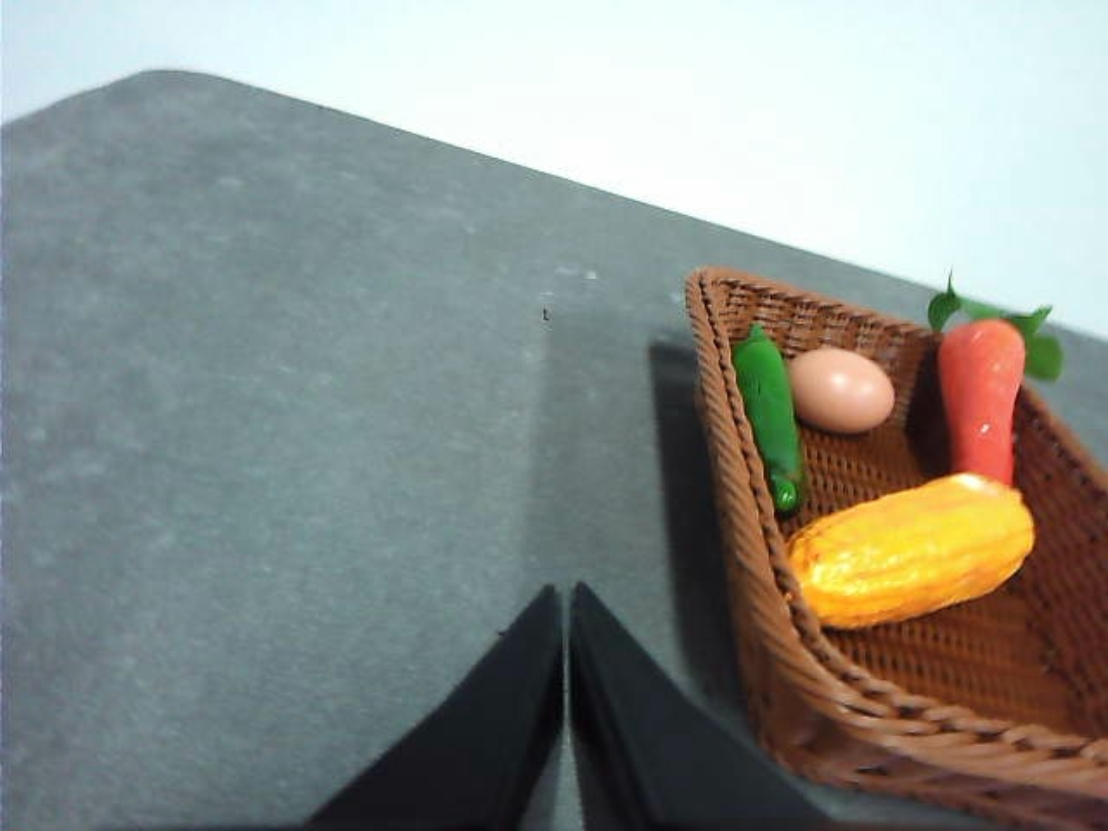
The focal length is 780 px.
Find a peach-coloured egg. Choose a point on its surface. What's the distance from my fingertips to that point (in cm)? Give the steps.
Where the fingertips would meet: at (573, 605), depth ≈ 12.3 cm
Peach-coloured egg: at (840, 392), depth ≈ 40.9 cm
Forward = object depth - fingertip depth = 40.9 - 12.3 = 28.6 cm
Right of the fingertips ≈ 14.1 cm
Down from the fingertips ≈ -4.2 cm
Total distance = √(forward² + right² + down²) = √(28.6² + 14.1² + (-4.2)²) = 32.2 cm
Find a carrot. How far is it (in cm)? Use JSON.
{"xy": [980, 399], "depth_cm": 39.8}
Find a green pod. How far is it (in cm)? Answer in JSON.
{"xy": [767, 412], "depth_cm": 37.0}
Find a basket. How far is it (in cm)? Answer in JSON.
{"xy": [748, 520], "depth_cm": 25.3}
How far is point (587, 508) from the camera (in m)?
0.340
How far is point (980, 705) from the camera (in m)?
0.294
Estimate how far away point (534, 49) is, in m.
0.665
